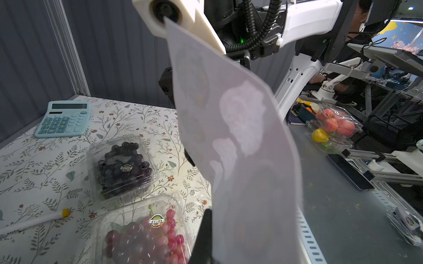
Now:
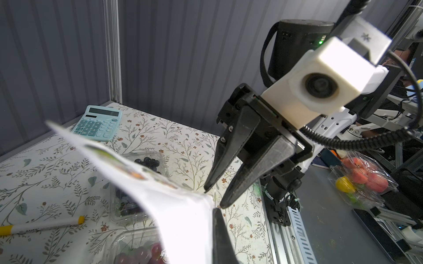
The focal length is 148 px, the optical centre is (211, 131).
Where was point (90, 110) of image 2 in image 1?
[53, 106]
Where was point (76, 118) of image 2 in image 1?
[40, 118]
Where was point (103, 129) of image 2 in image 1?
[72, 123]
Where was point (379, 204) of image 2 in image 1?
[349, 145]
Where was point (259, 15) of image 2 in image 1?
out of view
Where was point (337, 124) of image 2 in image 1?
[301, 74]
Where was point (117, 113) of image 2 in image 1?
[85, 105]
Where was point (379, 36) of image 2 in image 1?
moved
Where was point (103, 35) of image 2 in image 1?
[47, 18]
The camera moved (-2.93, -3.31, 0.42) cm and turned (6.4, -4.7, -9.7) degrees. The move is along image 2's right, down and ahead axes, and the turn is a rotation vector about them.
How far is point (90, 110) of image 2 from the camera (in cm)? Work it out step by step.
Match in image 1: (53, 106)
Lens distortion: small
Corrected for the turn = (53, 106) rotated by (-6.4, 4.7, 9.7) degrees = (84, 101)
Shift in y = 101 - 110 = -9 px, too small to triangulate
Depth: about 56.2 cm
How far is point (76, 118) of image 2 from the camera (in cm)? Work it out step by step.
Match in image 1: (40, 118)
Lens distortion: small
Corrected for the turn = (40, 118) rotated by (-6.4, 4.7, 9.7) degrees = (71, 110)
Shift in y = 110 - 118 = -8 px, too small to triangulate
Depth: about 57.4 cm
